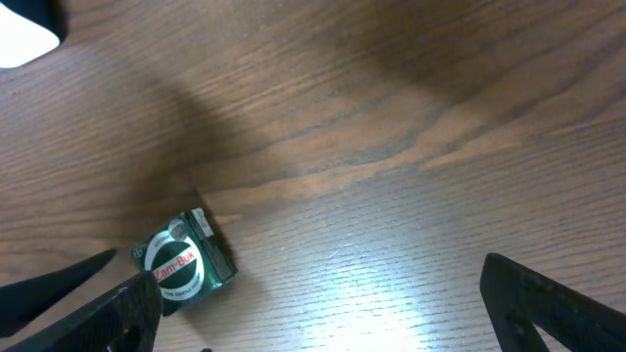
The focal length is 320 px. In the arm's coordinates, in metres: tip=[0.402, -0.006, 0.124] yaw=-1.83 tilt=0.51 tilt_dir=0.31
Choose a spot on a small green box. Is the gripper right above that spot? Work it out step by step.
Small green box: pixel (181, 253)
Where the gripper would land: (366, 223)
Gap right in the image ≈ -0.136 m
Gap up in the image ≈ -0.027 m
Image right, in the arm's axes = (cos(yaw), sin(yaw)) = (cos(-1.83), sin(-1.83)) = (-0.256, -0.967)
Image up, in the arm's axes = (-sin(yaw), cos(yaw)) = (0.967, -0.256)
Move = gap right · image right + gap up · image up = -0.136 · (-0.256, -0.967) + (-0.027) · (0.967, -0.256) = (0.009, 0.138) m
Goal = tip + move = (0.402, -0.006) + (0.009, 0.138) = (0.411, 0.132) m
Distance to move = √(0.009² + 0.138²) = 0.138 m
Lined up (within 0.02 m)? 0.138 ≥ 0.02, so no
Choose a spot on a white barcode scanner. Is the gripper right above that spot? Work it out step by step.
White barcode scanner: pixel (31, 23)
Where the gripper would land: (366, 223)
Gap right in the image ≈ -0.276 m
Gap up in the image ≈ 0.161 m
Image right, in the arm's axes = (cos(yaw), sin(yaw)) = (cos(-1.83), sin(-1.83)) = (-0.256, -0.967)
Image up, in the arm's axes = (-sin(yaw), cos(yaw)) = (0.967, -0.256)
Move = gap right · image right + gap up · image up = -0.276 · (-0.256, -0.967) + 0.161 · (0.967, -0.256) = (0.226, 0.226) m
Goal = tip + move = (0.402, -0.006) + (0.226, 0.226) = (0.628, 0.220) m
Distance to move = √(0.226² + 0.226²) = 0.320 m
Lined up (within 0.02 m)? 0.320 ≥ 0.02, so no
